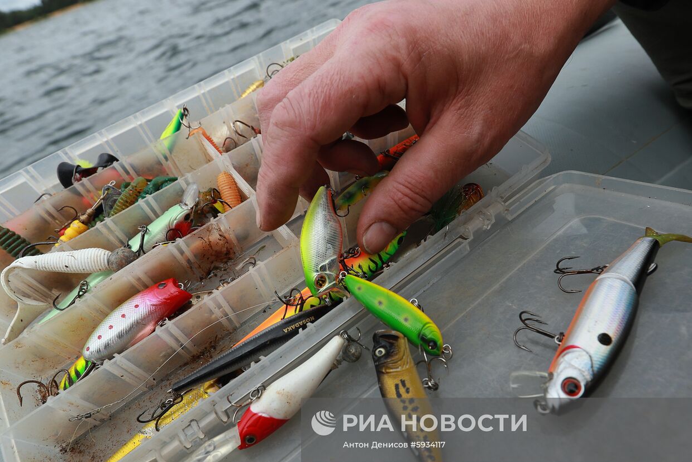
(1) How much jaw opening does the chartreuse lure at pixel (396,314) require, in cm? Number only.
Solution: 1.5
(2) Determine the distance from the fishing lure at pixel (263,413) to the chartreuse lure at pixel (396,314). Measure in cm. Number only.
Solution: 7.7
